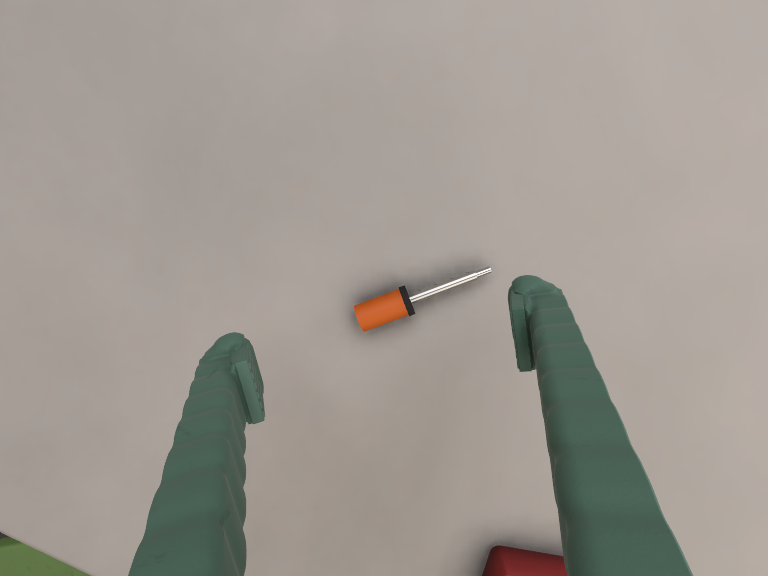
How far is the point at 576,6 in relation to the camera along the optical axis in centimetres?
28.4

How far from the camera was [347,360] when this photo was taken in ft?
1.107

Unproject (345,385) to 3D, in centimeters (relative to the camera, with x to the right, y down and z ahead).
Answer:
(-3.2, 8.1, 34.2)

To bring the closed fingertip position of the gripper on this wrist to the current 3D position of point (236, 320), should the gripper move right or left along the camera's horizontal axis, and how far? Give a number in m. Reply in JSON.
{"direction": "left", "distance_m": 0.118}

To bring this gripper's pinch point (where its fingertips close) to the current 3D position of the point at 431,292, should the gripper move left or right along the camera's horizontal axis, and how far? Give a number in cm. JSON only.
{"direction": "right", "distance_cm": 3.6}

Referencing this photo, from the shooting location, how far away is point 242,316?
12.89 inches

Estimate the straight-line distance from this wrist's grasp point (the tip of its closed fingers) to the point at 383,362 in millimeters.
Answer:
112

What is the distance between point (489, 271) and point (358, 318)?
4.12 inches

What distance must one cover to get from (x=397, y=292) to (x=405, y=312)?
0.053ft

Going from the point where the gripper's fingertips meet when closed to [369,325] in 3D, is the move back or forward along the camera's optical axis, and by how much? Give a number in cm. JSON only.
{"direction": "forward", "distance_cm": 7.7}

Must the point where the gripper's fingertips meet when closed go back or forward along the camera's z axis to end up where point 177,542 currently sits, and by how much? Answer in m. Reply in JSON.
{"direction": "back", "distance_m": 0.143}

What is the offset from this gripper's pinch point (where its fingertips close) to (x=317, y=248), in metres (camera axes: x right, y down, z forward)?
(-0.051, -0.059, 0.085)

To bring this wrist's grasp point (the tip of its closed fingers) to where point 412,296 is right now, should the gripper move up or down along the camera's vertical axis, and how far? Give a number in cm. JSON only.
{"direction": "up", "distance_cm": 2.2}

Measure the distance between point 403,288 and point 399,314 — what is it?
0.065 ft

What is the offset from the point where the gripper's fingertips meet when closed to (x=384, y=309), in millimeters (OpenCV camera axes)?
(1, -12, 73)

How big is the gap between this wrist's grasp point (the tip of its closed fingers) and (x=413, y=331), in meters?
0.104

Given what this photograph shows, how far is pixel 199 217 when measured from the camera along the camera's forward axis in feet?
1.016

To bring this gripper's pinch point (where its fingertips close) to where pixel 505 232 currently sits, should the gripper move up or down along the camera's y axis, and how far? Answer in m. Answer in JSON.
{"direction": "up", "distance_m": 0.071}

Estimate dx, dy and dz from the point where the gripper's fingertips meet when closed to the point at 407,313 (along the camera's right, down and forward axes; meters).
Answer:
(0.018, -0.009, 0.077)

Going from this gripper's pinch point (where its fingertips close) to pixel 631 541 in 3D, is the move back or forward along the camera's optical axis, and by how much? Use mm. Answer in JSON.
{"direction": "back", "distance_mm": 163}
